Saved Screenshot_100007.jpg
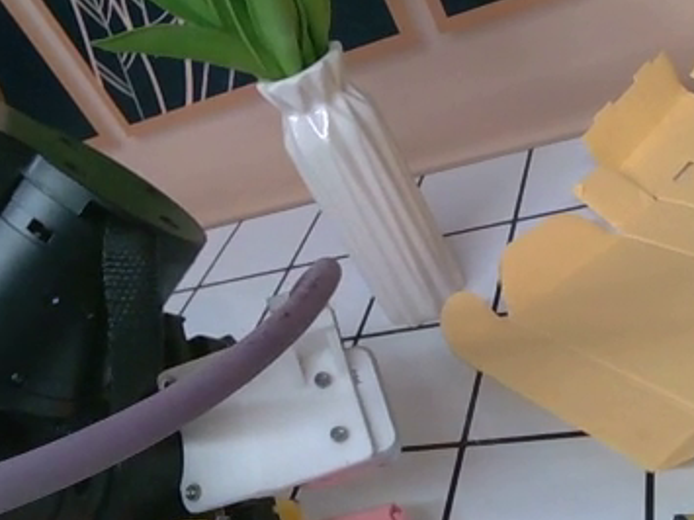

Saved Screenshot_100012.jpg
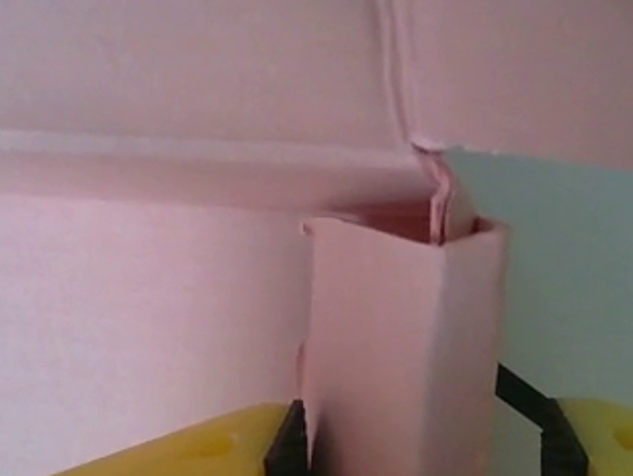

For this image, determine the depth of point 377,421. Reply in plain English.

The camera is separated from point 377,421 by 9.2 centimeters.

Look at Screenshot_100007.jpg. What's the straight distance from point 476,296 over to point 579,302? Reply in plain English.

Going straight from point 476,296 to point 579,302 covers 6.2 centimeters.

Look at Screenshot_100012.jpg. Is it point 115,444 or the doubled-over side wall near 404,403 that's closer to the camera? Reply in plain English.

Comparing point 115,444 with the doubled-over side wall near 404,403, the nearer to the camera is the doubled-over side wall near 404,403.

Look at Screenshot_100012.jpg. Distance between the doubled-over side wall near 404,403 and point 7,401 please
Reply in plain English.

Straight-line distance, the doubled-over side wall near 404,403 to point 7,401: 6.1 centimeters.

